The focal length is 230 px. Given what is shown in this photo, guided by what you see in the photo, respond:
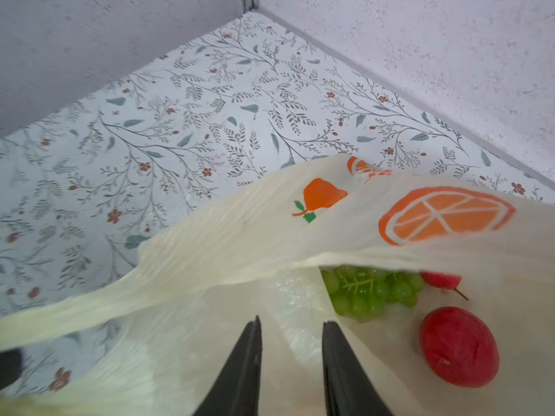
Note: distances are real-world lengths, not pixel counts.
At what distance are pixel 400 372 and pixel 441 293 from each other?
0.096m

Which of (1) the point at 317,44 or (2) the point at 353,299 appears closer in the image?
(2) the point at 353,299

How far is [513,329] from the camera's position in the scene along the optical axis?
0.242 meters

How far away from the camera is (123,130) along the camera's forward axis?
0.381m

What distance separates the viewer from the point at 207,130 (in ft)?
1.239

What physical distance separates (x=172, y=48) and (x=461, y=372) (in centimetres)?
69.5

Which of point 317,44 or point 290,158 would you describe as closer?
point 290,158

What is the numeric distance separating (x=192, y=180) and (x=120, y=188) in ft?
0.318

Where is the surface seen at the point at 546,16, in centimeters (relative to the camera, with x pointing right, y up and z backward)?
(33.2, 22.0, -26.1)

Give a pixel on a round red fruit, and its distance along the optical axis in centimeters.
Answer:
(457, 346), 19.9 centimeters

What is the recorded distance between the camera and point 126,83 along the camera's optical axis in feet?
1.405

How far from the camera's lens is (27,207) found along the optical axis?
12.85 inches

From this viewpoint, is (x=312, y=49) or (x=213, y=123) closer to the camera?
(x=213, y=123)

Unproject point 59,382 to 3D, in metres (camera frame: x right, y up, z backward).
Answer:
(-0.209, -0.157, -0.242)

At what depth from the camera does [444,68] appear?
1.213 feet

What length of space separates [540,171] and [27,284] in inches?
28.61

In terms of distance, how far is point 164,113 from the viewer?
1.296 feet

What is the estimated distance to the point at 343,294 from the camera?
244 millimetres
